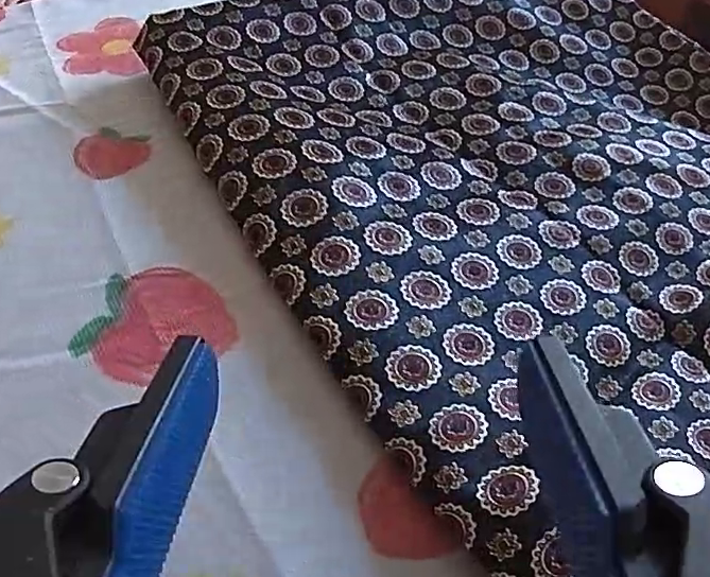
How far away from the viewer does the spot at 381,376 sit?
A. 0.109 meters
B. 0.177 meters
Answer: B
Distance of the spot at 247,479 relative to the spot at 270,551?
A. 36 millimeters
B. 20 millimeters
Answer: B
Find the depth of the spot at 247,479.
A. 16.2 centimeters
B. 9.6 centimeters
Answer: A
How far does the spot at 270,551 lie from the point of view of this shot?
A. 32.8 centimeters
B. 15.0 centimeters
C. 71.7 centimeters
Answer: B
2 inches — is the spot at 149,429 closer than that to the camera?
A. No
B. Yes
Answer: A
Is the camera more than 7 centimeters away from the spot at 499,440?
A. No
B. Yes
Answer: B
